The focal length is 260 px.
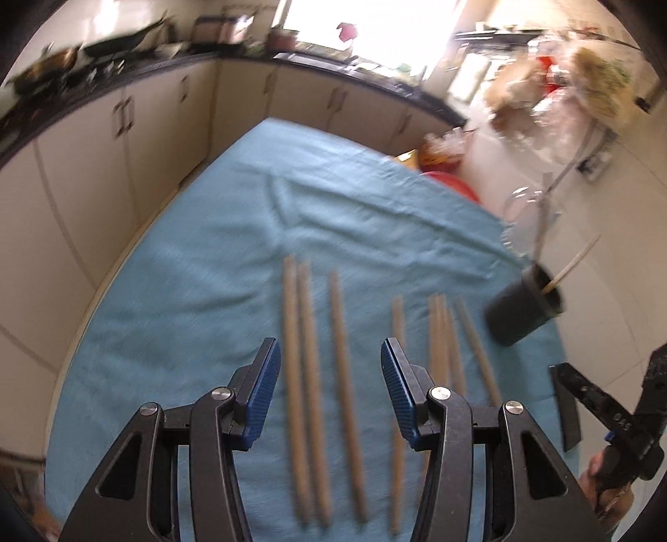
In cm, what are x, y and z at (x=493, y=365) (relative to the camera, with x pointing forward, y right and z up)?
(26.5, 20.6, -11.1)

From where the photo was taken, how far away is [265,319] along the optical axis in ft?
0.695

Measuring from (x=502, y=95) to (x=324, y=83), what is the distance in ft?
2.887

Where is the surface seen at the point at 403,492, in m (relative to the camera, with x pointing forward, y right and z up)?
(0.150, 0.059, -0.177)

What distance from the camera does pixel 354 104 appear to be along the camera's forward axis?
114.9cm

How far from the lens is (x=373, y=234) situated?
1.086ft

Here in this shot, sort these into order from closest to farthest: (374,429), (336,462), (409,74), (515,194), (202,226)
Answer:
(336,462)
(374,429)
(202,226)
(515,194)
(409,74)

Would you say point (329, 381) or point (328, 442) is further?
point (329, 381)

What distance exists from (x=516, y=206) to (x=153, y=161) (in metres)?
1.370

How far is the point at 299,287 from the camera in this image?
24.3cm

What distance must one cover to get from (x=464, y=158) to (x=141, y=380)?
1.429 metres

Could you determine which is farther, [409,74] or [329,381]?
[409,74]

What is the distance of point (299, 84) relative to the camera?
3.531ft

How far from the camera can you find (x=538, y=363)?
0.296m

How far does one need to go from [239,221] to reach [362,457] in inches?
10.31

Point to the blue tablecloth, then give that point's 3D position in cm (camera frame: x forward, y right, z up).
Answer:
(188, 271), at (21.0, -13.2, 0.6)

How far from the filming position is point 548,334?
0.351 meters

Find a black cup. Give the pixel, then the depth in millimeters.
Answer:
(523, 307), 247 millimeters

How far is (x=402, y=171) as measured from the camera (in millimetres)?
498
